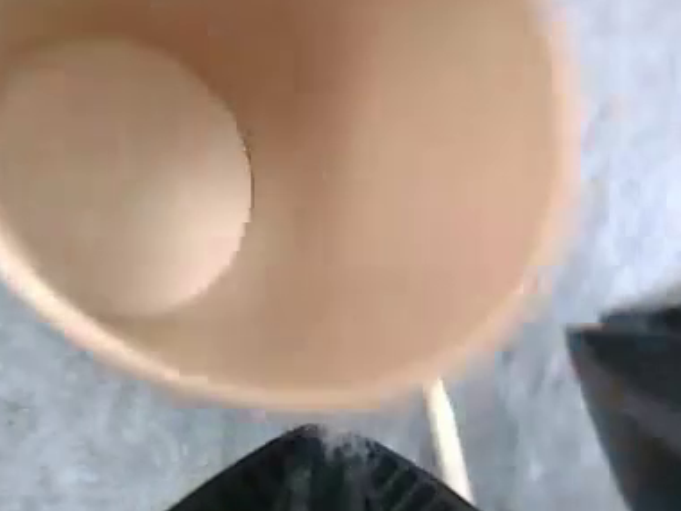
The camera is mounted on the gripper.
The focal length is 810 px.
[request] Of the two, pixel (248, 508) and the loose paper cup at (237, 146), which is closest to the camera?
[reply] pixel (248, 508)
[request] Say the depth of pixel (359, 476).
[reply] 12.0 cm
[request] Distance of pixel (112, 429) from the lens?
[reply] 16.9 cm
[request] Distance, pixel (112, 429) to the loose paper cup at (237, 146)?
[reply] 6.5 cm
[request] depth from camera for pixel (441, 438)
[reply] 20.5 cm
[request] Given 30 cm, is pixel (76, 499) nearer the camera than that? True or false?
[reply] true
